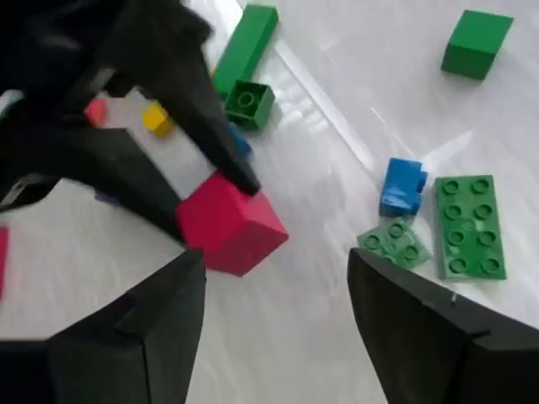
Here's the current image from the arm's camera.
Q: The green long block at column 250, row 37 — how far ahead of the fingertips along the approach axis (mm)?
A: 263 mm.
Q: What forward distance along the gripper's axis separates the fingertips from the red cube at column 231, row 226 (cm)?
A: 3.4 cm.
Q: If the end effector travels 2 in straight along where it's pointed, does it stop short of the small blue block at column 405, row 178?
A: Yes.
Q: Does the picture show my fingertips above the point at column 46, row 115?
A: No.
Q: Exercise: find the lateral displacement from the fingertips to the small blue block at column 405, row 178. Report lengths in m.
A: 0.092 m to the right.
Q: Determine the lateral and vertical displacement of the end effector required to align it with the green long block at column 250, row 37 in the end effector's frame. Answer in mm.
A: 3 mm to the left, 80 mm up.
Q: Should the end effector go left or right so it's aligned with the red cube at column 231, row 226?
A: Left.
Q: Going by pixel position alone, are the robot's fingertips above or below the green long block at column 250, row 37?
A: Below.
